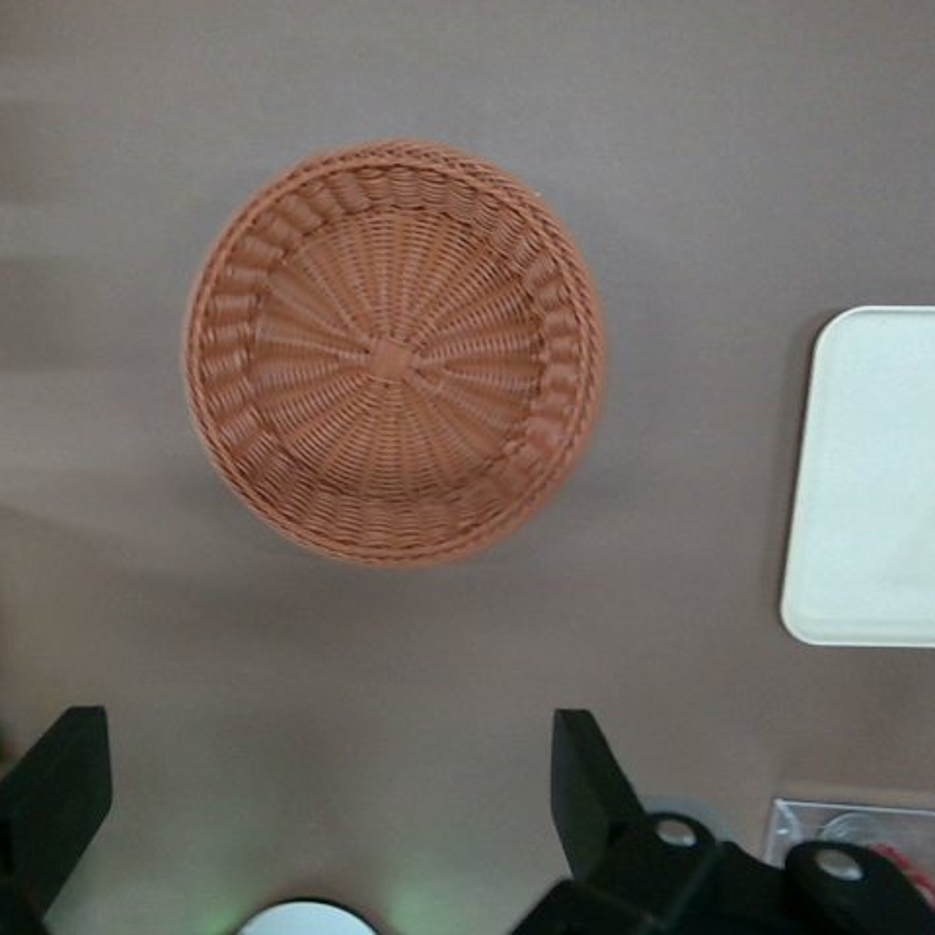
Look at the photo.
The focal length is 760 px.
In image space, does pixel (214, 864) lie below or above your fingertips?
Pixel (214, 864) appears below the fingertips in the shot.

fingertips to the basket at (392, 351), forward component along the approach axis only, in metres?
About 0.427 metres.

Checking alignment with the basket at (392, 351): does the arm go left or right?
Right, as far as I can tell.

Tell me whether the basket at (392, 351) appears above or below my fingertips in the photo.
The basket at (392, 351) appears above the fingertips in the photo.

